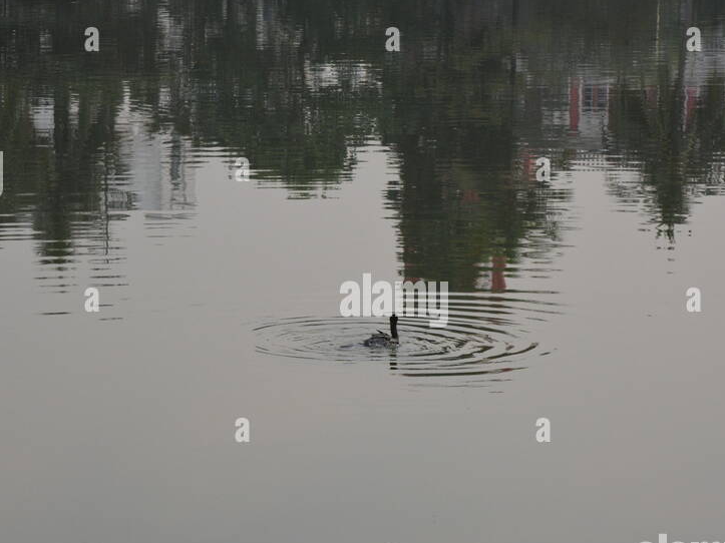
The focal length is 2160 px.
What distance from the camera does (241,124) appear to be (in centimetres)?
5638

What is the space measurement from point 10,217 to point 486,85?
26471 mm

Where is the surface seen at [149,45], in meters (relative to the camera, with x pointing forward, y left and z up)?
(74.87, 7.31, 7.77)

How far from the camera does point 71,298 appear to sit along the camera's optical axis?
32.9 meters

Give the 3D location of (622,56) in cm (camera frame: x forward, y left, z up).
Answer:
(7606, -911, 754)

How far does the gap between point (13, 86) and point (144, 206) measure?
21282 millimetres

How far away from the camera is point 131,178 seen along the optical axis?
149 feet

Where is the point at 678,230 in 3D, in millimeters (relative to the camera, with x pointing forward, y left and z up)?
(39190, -5727, 737)

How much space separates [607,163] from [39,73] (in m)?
23.1

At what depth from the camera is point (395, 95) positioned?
62.9m

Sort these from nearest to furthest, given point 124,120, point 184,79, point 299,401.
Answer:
point 299,401
point 124,120
point 184,79

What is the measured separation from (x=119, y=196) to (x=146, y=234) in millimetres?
5038

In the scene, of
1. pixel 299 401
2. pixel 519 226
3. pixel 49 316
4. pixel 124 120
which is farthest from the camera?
pixel 124 120

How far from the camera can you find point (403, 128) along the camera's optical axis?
55.2 meters

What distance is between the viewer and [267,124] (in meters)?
54.7

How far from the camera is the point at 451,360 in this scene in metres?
28.5

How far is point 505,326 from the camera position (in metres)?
30.6

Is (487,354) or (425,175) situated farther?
(425,175)

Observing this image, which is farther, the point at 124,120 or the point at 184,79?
the point at 184,79

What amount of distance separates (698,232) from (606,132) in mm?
15545

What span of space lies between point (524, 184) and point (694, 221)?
21.2 feet

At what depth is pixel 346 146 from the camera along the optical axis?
51021 millimetres

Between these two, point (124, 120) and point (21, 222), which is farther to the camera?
point (124, 120)
